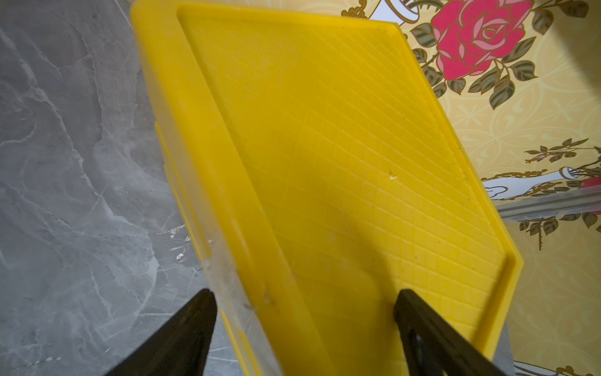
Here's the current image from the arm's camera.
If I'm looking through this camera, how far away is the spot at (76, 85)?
I'd say 25 centimeters.

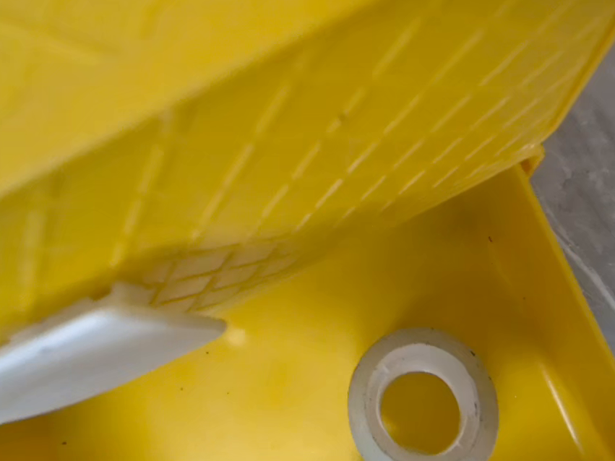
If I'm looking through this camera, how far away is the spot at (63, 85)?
I'd say 5 centimeters.

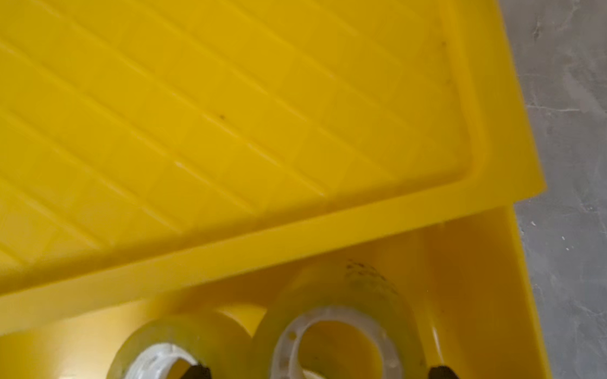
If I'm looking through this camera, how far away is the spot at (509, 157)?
I'd say 7 centimeters.

